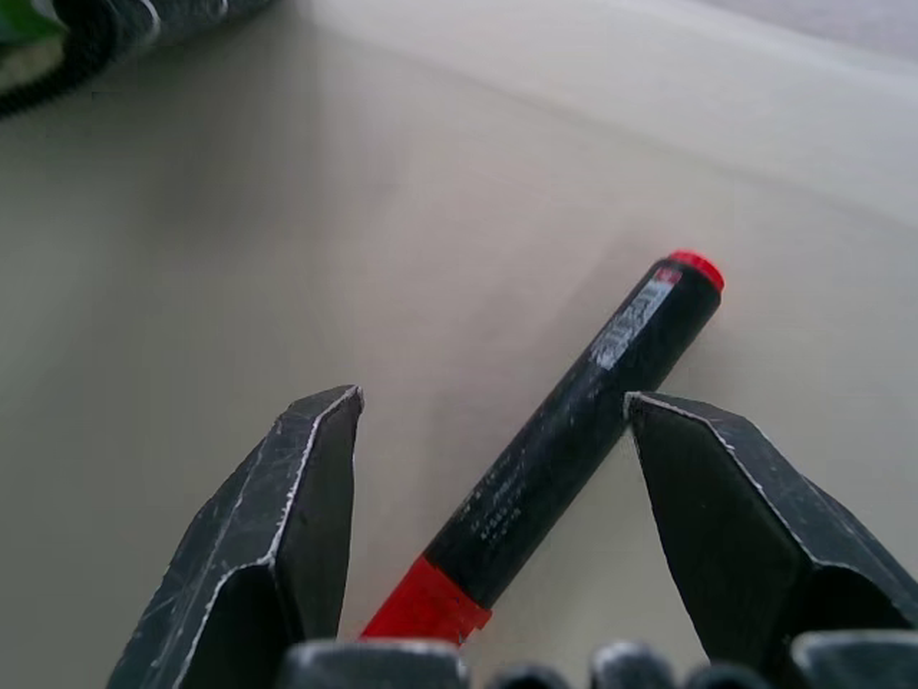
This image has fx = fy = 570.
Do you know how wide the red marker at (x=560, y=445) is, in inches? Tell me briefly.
The red marker at (x=560, y=445) has a width of 0.7 in.
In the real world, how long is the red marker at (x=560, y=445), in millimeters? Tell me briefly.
Lengthwise, the red marker at (x=560, y=445) comes in at around 103 mm.
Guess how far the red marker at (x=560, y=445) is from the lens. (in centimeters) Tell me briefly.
The estimated depth of the red marker at (x=560, y=445) from the camera is 11.9 cm.
